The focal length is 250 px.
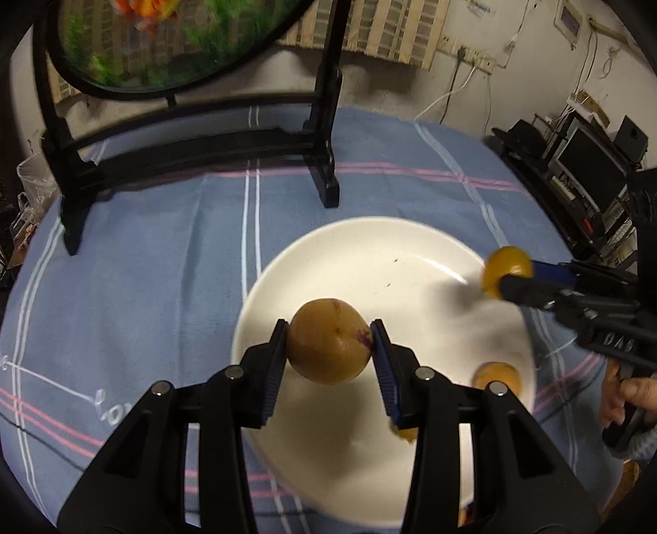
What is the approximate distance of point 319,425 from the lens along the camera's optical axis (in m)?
0.15

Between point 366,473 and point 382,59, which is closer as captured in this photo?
point 366,473

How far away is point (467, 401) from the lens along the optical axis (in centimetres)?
6.5

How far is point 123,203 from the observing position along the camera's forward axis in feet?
0.77

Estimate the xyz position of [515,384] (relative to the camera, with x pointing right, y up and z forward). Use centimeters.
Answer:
(15.5, -10.2, 14.6)

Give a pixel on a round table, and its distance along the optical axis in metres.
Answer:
(135, 255), 0.200 metres

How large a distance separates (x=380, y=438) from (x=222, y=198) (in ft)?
0.93

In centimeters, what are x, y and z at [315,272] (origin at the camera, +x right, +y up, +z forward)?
(-1.1, -1.0, 20.4)

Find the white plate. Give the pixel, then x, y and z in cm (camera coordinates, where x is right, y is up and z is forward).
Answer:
(288, 288), at (-3.0, -2.1, 18.8)

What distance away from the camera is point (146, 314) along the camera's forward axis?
0.17 meters

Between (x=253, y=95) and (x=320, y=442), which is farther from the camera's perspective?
(x=253, y=95)

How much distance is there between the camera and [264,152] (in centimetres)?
27.6

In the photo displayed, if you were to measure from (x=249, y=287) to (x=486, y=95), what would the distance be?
127.1 centimetres

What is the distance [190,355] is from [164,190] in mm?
210

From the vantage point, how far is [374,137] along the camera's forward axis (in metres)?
0.37

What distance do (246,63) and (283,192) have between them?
0.518 feet

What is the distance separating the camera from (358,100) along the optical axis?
833 millimetres

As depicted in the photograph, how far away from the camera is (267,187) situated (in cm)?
29.0

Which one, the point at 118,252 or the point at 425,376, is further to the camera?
the point at 118,252
